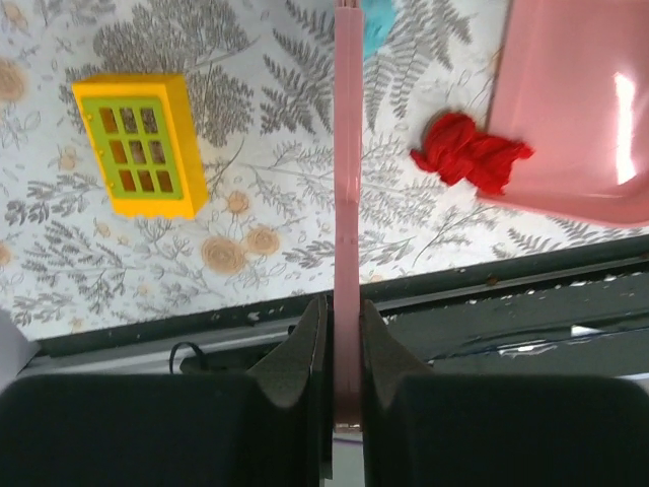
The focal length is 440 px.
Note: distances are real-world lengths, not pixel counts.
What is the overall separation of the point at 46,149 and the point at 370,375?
375 mm

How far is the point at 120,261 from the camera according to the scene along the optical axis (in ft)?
1.344

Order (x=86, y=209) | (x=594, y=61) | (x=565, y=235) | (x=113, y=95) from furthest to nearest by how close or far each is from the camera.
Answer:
1. (x=86, y=209)
2. (x=565, y=235)
3. (x=113, y=95)
4. (x=594, y=61)

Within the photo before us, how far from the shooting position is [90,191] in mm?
374

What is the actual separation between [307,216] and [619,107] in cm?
23.2

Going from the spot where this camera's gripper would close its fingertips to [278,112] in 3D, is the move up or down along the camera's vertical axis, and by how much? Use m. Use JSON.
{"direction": "up", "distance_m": 0.115}

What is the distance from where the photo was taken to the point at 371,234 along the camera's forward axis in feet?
1.176

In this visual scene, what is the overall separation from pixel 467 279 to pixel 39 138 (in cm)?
36.6

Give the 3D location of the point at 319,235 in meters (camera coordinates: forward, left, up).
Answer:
(0.366, 0.003, 0.006)

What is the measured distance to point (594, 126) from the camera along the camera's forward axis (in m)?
0.274

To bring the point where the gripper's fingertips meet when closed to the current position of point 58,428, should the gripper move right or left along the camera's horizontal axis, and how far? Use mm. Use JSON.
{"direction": "left", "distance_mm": 27}

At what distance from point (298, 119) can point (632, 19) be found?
0.219m

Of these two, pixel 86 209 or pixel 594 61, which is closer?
pixel 594 61

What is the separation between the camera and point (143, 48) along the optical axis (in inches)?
12.10

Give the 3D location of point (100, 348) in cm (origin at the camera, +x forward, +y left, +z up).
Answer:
(48.3, 24.0, -11.4)

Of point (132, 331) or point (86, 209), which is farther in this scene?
point (132, 331)

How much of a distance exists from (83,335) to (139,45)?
0.315m

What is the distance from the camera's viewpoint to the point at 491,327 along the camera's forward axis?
38.9 centimetres

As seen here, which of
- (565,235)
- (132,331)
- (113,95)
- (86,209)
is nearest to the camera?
(113,95)

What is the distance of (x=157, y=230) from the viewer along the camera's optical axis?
386 millimetres

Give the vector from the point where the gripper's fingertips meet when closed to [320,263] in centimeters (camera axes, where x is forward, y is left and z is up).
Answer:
(23.1, 1.0, 0.3)

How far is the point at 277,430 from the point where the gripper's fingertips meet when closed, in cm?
10.3

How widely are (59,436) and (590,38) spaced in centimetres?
32.0

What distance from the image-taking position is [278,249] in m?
0.378

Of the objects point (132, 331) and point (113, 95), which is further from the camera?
point (132, 331)

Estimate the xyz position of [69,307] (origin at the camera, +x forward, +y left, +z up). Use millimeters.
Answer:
(450, 254, -65)

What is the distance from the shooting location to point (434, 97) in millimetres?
296
